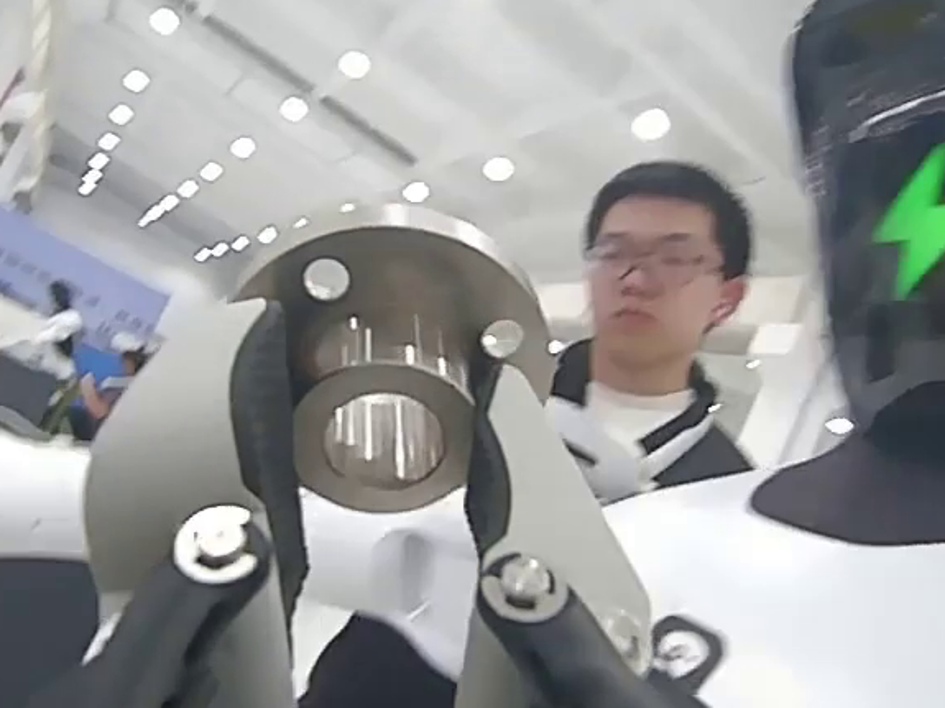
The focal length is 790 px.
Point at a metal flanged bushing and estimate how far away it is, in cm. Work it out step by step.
Location: (393, 298)
Opposite edges: (357, 212), (453, 488)
Apparent size = √((453 − 357)² + (488 − 212)²) = 292 px
True size ≈ 4.8 cm
Depth = focal length × true size ÷ apparent size = 790 × 4.8 ÷ 292 = 13.0 cm
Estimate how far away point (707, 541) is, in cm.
32.2
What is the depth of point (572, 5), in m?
5.366
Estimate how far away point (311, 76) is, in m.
7.277
